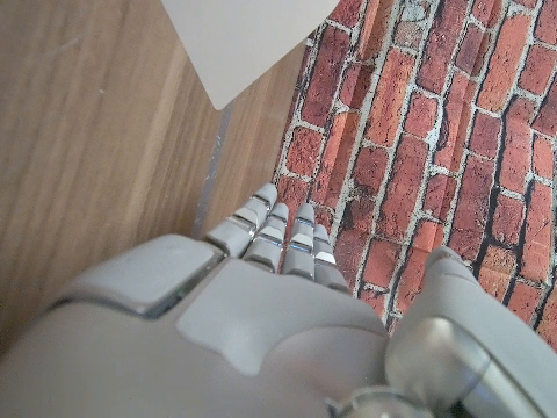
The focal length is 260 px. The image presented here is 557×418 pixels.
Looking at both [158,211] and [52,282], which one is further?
[158,211]

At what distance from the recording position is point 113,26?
118 millimetres

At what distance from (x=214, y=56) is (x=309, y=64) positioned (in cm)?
38.6

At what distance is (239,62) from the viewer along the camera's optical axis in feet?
0.662

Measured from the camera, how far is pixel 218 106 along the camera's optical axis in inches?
8.50

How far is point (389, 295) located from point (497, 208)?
26.1 cm

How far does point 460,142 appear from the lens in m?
0.466

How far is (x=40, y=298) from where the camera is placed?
0.384 ft

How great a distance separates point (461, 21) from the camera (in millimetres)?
474

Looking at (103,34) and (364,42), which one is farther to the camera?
(364,42)

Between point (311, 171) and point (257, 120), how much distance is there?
0.202 metres

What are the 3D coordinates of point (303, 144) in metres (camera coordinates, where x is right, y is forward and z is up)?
(0.053, 0.505, 0.115)

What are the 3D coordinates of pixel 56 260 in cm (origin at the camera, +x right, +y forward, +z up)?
(-8.7, 12.0, -2.0)

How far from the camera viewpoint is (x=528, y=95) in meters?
0.459

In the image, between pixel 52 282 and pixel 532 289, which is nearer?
pixel 52 282

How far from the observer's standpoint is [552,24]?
44.9cm

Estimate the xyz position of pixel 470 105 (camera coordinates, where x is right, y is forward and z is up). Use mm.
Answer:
(392, 475, 197)

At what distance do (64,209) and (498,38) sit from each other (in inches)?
27.88

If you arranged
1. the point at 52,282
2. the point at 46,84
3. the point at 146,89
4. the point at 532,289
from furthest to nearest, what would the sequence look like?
the point at 532,289, the point at 146,89, the point at 52,282, the point at 46,84

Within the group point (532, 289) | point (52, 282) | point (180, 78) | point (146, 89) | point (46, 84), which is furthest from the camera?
point (532, 289)

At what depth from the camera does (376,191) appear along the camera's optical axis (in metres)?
0.481

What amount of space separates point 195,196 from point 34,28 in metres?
0.134

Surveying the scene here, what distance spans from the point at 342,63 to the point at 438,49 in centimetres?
19.3
